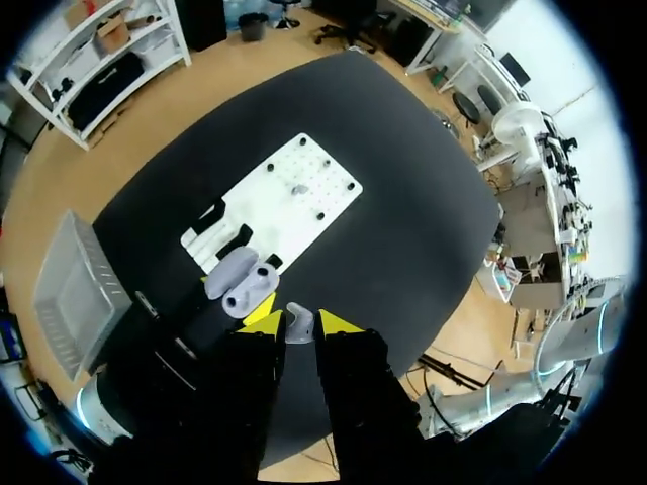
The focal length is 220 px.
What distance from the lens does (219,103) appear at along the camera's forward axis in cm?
117.5

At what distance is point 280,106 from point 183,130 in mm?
1147

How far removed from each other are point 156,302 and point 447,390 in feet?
6.007

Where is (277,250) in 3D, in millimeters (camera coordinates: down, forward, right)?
(22, 338, -51)

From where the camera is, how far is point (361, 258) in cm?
36.5

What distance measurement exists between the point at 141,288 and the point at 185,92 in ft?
5.195

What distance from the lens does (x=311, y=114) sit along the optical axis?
391 mm

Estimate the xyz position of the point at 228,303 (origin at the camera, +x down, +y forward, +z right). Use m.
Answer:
(0.052, 0.151, -0.062)

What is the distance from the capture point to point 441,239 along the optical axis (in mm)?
400

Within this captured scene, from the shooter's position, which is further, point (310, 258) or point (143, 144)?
point (143, 144)

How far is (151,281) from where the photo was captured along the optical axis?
11.83 inches

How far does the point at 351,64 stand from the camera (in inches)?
17.35

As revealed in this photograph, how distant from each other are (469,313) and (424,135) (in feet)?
4.379

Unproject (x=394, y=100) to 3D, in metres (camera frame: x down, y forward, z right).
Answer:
(-0.349, 0.439, 0.219)

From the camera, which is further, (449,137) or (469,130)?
(469,130)

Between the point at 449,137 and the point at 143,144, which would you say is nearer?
the point at 449,137

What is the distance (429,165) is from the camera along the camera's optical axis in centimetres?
42.3

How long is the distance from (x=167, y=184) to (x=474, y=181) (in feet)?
2.407

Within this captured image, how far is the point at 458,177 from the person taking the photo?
1.431ft

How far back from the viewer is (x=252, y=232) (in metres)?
0.302

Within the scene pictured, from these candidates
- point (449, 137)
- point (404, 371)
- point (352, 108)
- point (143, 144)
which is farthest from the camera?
point (143, 144)

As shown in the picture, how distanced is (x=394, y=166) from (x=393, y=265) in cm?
20.3

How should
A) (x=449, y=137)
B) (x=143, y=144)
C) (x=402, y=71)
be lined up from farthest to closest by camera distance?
1. (x=402, y=71)
2. (x=143, y=144)
3. (x=449, y=137)
